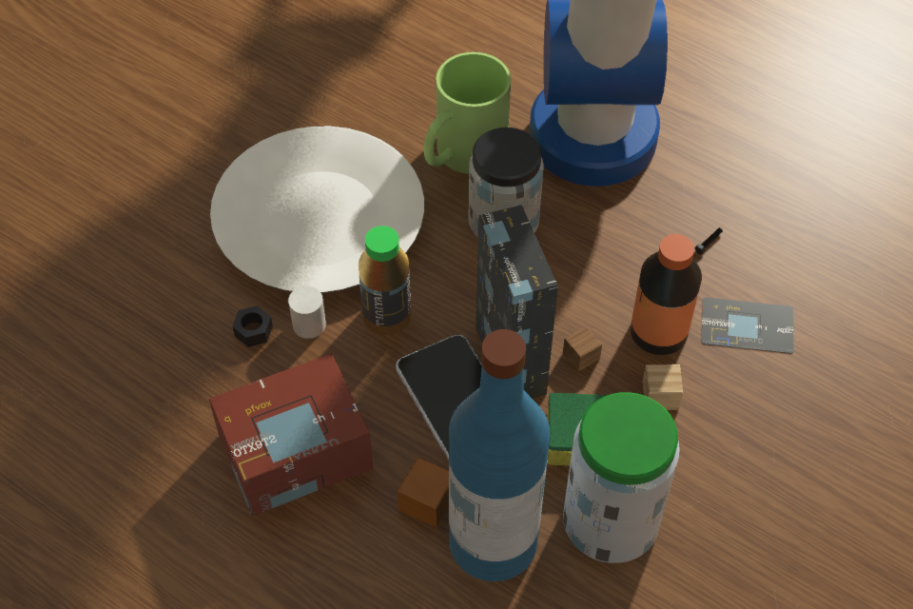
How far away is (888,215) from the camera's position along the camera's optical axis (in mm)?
1412

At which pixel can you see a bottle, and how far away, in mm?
(384, 283), 1259 mm

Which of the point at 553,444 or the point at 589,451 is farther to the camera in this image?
the point at 553,444

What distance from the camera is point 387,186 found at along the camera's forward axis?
1.419m

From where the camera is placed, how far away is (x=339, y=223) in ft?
4.591

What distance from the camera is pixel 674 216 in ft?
4.628

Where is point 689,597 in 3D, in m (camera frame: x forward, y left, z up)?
(1.177, -0.195, -0.245)

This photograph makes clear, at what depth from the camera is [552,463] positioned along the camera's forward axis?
124.4cm

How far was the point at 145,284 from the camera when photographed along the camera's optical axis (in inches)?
53.58

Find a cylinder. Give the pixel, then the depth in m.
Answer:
[307,312], 1.292 m

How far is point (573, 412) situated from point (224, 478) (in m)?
0.312

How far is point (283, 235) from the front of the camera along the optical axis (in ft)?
4.561

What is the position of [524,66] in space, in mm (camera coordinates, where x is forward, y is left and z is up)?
(1530, -74, 259)

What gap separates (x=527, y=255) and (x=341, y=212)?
0.986ft

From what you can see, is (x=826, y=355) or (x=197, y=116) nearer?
(x=826, y=355)

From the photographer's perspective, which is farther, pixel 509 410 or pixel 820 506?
pixel 820 506

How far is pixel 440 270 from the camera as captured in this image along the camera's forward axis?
53.98 inches

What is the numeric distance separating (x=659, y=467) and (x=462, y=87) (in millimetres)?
522

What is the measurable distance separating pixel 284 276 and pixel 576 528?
384 millimetres
